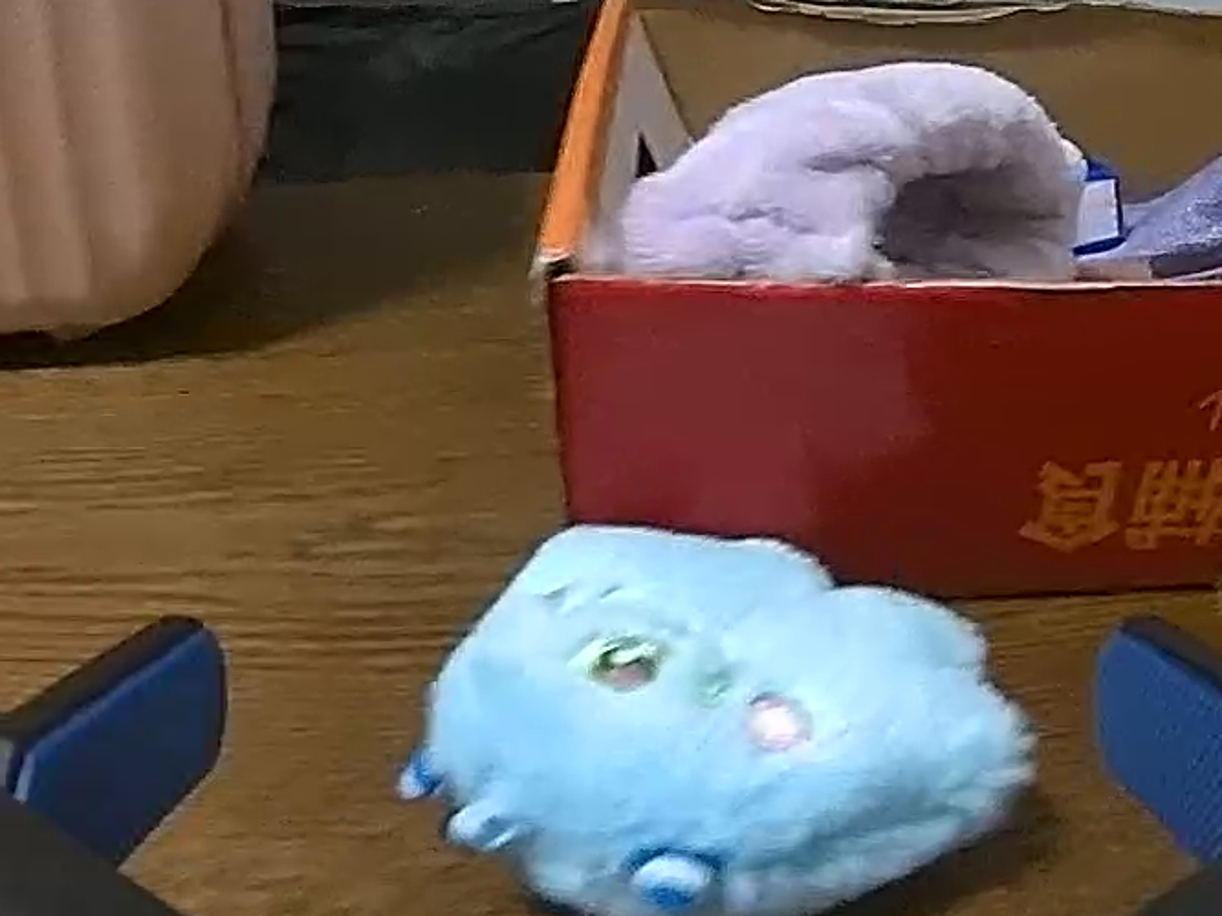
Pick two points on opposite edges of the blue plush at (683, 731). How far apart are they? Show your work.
Real span ≈ 8.0 cm
Endpoints: (456, 645), (974, 841)
Apparent span = √((974 - 456)² + (841 - 645)²) = 554 px
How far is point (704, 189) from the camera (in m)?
0.248
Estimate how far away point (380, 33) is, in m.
1.162
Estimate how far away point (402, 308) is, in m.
0.386
